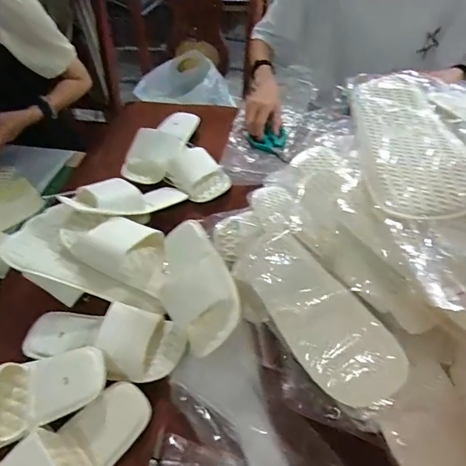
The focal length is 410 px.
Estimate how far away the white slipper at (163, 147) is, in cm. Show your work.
Opposite edges: (180, 112), (133, 182)
Physical size across the line of sight ≈ 18.7 cm
Size in pixels = √((180 - 133)² + (182 - 112)²) = 84 px
Depth = focal length · physical size / size in pixels = 410 · 18.7 / 84 = 91.3 cm
